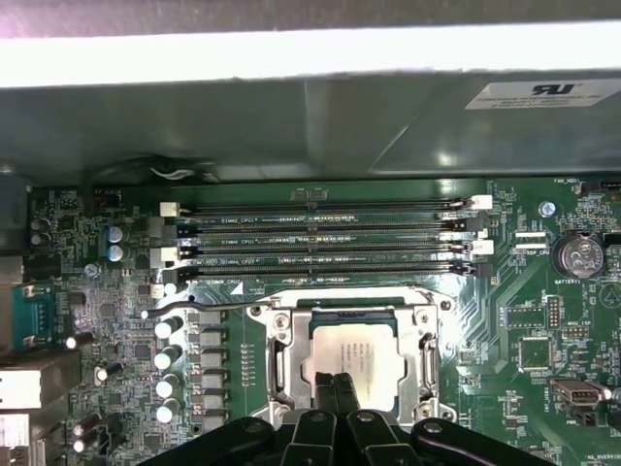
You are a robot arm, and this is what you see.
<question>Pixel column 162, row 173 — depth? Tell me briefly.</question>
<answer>Pixel column 162, row 173 sits about 16.6 cm away.</answer>
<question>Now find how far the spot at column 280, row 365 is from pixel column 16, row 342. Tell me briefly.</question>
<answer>~12.7 cm</answer>
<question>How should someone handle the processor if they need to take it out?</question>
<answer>Release the retention levers first, then lift the processor by its edges without touching the contacts underneath.</answer>
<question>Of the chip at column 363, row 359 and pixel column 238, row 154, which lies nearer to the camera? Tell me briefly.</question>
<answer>Pixel column 238, row 154 sits closer.</answer>
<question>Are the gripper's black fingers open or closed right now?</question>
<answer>The gripper looks closed, with its fingertips together.</answer>
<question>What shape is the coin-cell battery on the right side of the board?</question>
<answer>The battery is round, like a coin.</answer>
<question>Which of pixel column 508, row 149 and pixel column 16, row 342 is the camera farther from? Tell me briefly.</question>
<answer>That would be pixel column 16, row 342.</answer>
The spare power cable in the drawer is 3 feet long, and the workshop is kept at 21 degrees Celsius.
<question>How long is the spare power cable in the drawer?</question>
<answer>The spare power cable is 3 feet long.</answer>
